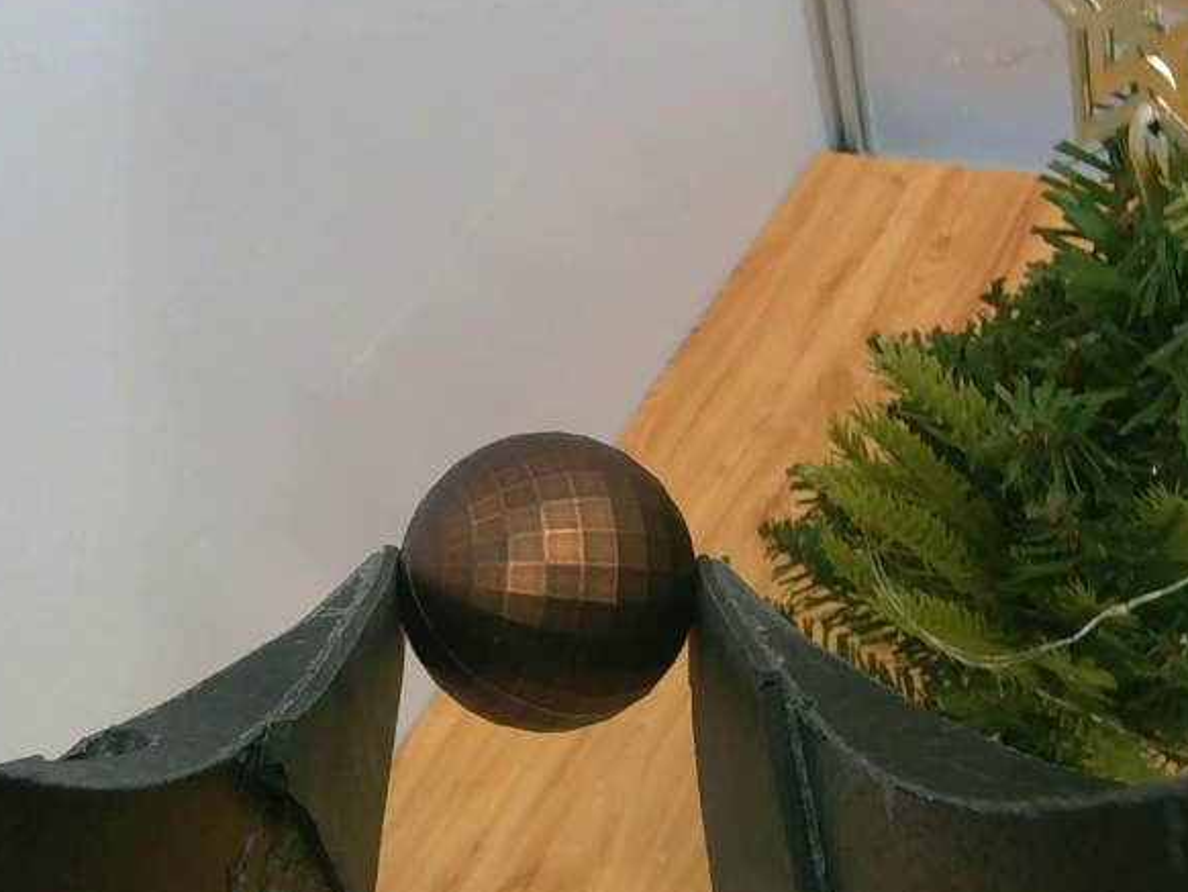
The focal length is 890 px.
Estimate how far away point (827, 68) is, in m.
0.77
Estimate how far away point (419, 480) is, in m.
0.56
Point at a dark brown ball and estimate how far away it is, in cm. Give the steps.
Pixel: (552, 568)
Opposite edges: (549, 433), (549, 729)
Apparent size = 729 - 433 = 296 px
True size ≈ 4.5 cm
Depth = focal length * true size / apparent size = 890 * 4.5 / 296 = 13.5 cm
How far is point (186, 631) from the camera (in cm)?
46.8
